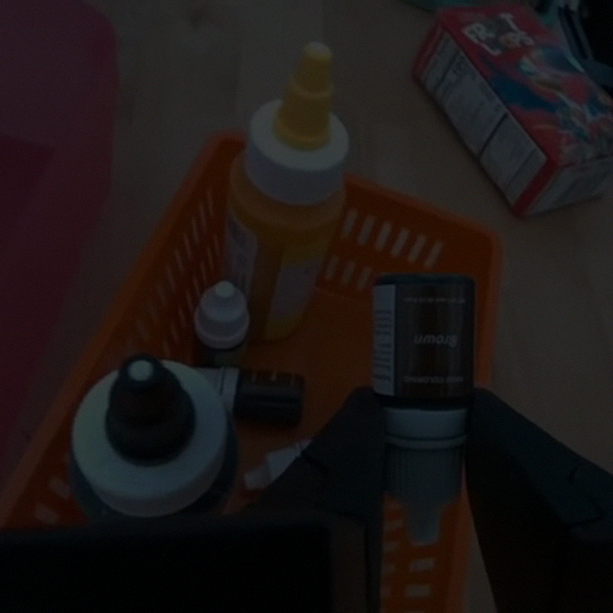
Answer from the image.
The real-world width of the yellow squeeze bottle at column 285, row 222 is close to 0.032 m.
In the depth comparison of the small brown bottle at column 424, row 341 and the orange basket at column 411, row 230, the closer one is the small brown bottle.
